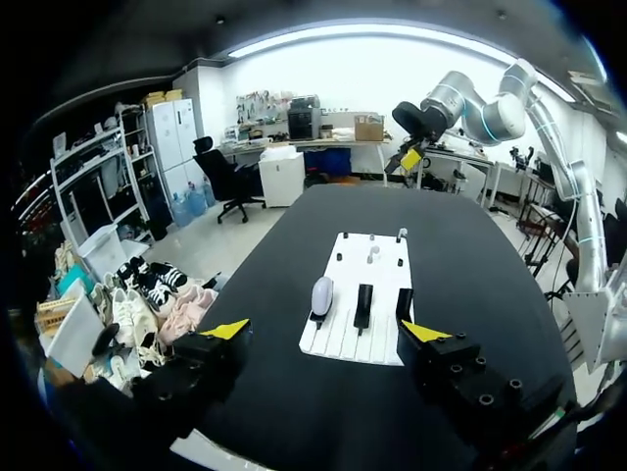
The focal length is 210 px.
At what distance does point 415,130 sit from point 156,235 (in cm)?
304.9

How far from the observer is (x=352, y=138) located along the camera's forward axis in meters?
2.333

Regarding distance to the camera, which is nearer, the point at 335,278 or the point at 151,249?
the point at 335,278

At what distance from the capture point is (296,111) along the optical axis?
7.558 ft

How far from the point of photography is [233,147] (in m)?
2.662

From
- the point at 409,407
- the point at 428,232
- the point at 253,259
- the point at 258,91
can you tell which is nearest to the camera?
the point at 409,407

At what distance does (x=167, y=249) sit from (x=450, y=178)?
406.9 centimetres

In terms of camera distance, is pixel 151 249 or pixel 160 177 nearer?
pixel 151 249

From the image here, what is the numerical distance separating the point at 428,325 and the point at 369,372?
120 mm

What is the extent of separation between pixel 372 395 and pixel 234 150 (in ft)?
10.830

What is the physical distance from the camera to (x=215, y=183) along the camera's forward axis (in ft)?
6.535

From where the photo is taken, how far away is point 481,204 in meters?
2.114

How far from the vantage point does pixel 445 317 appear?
0.928 feet

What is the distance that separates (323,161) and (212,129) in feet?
6.915

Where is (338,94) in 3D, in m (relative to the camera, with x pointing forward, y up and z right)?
(2.443, 2.243, 0.155)

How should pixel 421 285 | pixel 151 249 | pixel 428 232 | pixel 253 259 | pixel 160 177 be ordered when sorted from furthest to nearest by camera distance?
pixel 160 177
pixel 151 249
pixel 428 232
pixel 253 259
pixel 421 285

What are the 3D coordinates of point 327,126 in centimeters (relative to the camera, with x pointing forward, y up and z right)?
(259.5, 172.6, -0.4)

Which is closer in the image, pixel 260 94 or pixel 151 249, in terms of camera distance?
pixel 151 249

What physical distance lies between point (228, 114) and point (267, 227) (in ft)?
8.759

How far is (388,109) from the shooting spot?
239.5 cm

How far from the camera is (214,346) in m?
0.074

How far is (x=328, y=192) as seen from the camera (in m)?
0.745

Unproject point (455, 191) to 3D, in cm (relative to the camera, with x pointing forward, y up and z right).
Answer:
(255.1, 81.3, 186.7)
